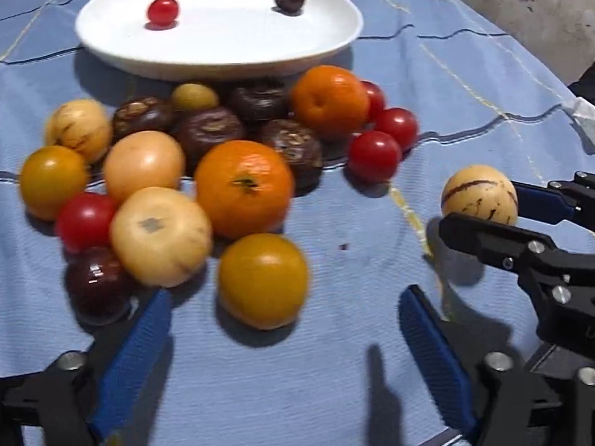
**Question:** Work out how far the orange tomato is from the camera's viewpoint. Reply in plain English.
**Answer:** Looking through the camera, the orange tomato is about 12.3 cm away.

**Question:** Any idea how wide the orange tomato is? Reply in plain English.
**Answer:** For the orange tomato, the width is 3.4 cm.

